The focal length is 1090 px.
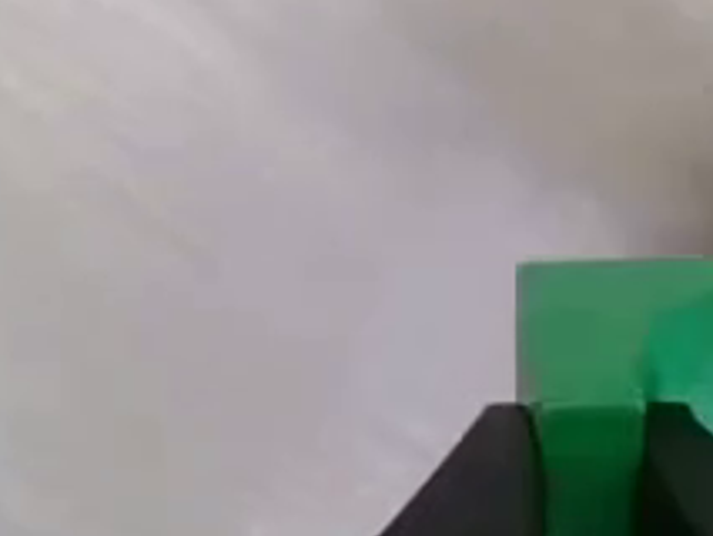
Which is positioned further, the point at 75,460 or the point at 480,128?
the point at 75,460

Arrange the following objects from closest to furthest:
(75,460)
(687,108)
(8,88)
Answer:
(687,108) → (8,88) → (75,460)

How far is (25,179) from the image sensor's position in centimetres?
19.7

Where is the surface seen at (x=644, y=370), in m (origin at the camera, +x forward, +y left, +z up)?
(0.100, -0.027, -0.010)

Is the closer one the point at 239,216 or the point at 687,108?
the point at 687,108

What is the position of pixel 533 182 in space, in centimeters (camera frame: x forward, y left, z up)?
(18.0, -3.0, 1.4)

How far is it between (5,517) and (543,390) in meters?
0.159

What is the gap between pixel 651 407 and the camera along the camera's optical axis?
3.78 inches

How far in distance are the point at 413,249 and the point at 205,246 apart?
0.120ft

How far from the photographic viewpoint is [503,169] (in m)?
0.180

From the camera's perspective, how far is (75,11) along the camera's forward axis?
18.4 cm

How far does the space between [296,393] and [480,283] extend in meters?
0.041

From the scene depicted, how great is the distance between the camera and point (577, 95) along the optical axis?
0.173 m

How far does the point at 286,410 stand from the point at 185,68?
0.064m

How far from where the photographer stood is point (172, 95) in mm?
186

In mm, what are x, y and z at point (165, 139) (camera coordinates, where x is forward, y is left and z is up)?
(189, 31, 22)

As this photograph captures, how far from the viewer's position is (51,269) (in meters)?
0.202

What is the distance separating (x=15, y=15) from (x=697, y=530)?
0.488 feet

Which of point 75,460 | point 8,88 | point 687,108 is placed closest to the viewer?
point 687,108

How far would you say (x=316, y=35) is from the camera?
0.178m

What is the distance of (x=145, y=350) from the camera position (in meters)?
0.205

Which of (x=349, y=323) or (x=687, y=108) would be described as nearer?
(x=687, y=108)

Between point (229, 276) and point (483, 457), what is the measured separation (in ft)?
0.379
